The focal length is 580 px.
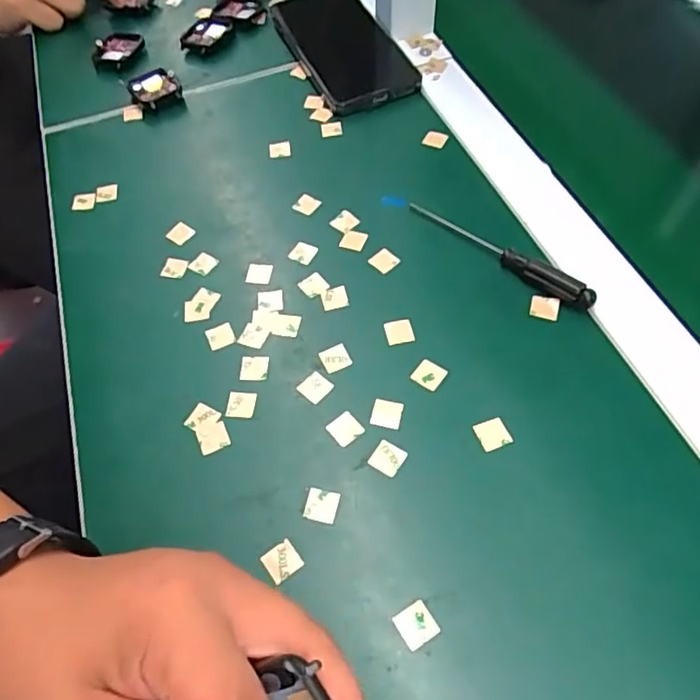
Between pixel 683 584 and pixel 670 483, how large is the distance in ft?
0.15

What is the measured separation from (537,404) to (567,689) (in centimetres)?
13.2

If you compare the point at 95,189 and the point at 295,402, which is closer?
the point at 295,402

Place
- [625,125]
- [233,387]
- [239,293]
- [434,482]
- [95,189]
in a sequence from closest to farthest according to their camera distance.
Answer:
[434,482] < [233,387] < [239,293] < [95,189] < [625,125]

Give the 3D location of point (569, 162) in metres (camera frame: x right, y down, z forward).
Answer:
(0.224, -0.192, 0.603)

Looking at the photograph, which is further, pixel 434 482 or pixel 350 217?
pixel 350 217

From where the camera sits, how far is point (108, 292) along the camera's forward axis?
0.38 metres

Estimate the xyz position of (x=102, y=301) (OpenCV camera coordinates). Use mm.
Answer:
(-160, -31, 371)

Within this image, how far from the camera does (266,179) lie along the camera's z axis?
16.87 inches

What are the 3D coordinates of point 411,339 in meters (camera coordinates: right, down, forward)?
(0.035, -0.006, 0.342)

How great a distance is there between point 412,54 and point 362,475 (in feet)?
1.22

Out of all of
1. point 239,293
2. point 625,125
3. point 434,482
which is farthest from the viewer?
point 625,125

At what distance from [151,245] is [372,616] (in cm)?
27.6

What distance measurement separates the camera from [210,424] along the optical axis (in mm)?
317

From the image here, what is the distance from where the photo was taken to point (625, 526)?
0.921ft

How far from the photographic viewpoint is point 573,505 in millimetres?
286

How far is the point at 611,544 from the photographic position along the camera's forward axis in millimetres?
277

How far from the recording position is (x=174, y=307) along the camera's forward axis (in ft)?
1.19

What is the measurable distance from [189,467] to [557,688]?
0.20 meters

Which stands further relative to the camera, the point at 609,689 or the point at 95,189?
the point at 95,189

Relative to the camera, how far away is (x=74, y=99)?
0.49 meters

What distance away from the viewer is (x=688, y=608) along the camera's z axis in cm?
26.1

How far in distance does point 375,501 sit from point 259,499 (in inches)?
2.30
